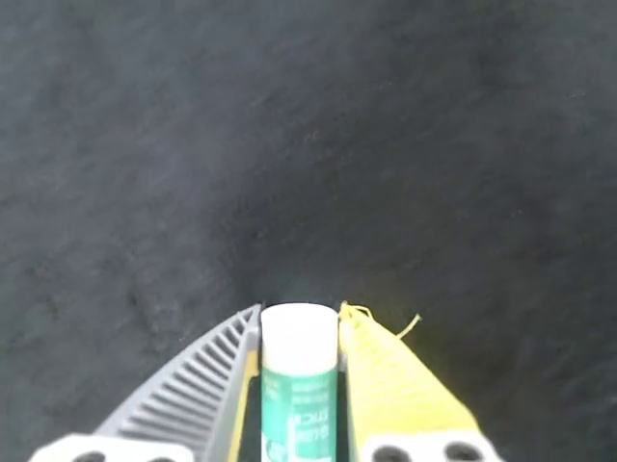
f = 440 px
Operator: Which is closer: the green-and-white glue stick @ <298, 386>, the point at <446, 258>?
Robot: Going with the green-and-white glue stick @ <298, 386>.
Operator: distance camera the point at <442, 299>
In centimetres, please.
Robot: It's 14.2cm away.
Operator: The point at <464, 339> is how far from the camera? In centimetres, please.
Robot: It's roughly 14.3cm from the lens.
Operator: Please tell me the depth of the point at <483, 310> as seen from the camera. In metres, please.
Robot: 0.142m from the camera.
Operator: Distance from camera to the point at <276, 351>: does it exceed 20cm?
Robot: No.
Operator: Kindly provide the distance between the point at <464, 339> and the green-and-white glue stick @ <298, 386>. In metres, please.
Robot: The distance is about 0.063m.
